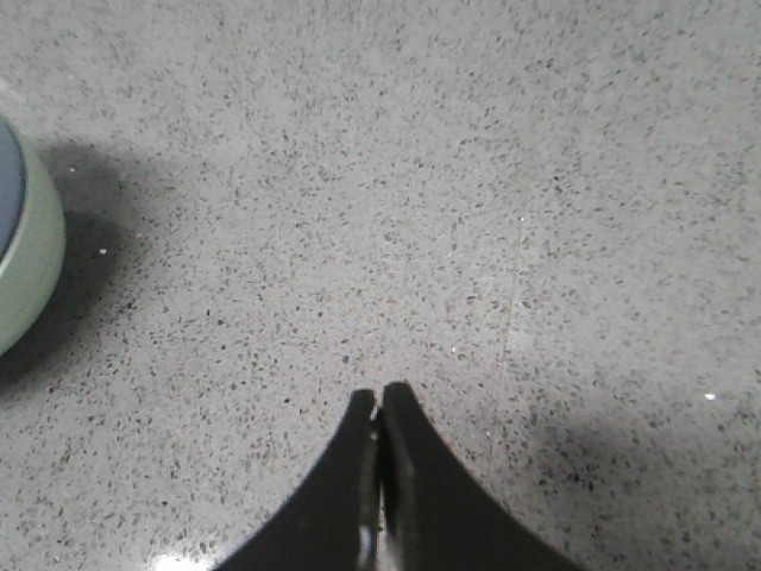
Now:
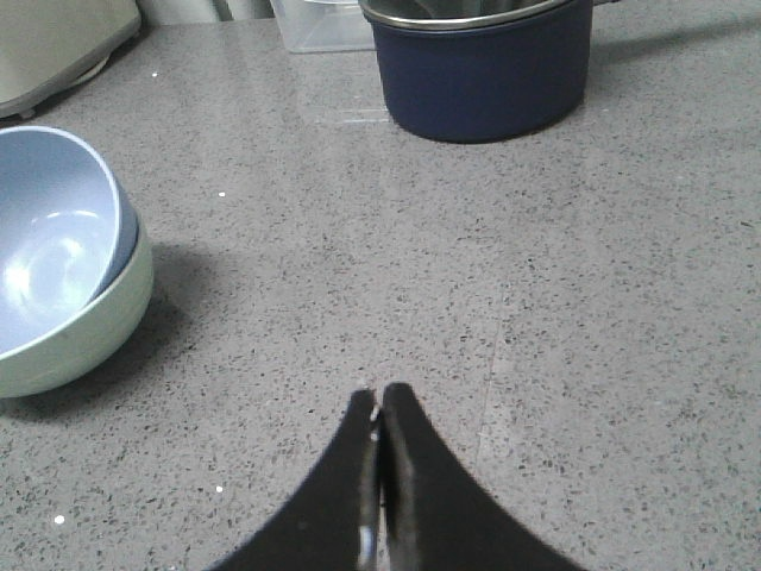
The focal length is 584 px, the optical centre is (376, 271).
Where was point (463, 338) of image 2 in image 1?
[470, 299]
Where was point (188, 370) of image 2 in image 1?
[131, 339]
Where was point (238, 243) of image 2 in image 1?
[171, 142]
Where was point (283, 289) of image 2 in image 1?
[238, 219]
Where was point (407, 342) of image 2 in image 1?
[400, 303]
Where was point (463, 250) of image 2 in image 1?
[468, 161]
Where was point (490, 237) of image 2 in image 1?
[504, 140]
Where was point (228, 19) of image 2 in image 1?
out of view
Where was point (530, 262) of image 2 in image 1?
[557, 181]
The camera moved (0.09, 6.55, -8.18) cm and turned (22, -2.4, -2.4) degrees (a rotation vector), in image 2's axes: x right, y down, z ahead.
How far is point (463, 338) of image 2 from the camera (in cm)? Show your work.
In image 1: (470, 299)
Lens distortion: small
Without the rotation = (470, 299) rotated by (-22, 2.4, 2.4) degrees = (500, 547)
Disparity in y = 547 - 338 = 209 px
Pixels from centre = 547 - 271 = 276 px
Depth = (focal length * move down - pixels from centre * move ahead) / disparity = (584 * 6.55 - 276 * (-8.18)) / 209 = (3825.2 - (-2257.68)) / 209 = 6082.88 / 209 = 29.1 cm
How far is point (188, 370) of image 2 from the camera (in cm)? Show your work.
In image 1: (131, 339)
Lens distortion: small
Without the rotation = (131, 339) rotated by (-22, 2.4, 2.4) degrees = (123, 574)
Disparity in y = 574 - 370 = 204 px
Pixels from centre = 574 - 271 = 303 px
Depth = (focal length * move down - pixels from centre * move ahead) / disparity = (584 * 6.55 - 303 * (-8.18)) / 204 = (3825.2 - (-2478.54)) / 204 = 6303.74 / 204 = 30.9 cm
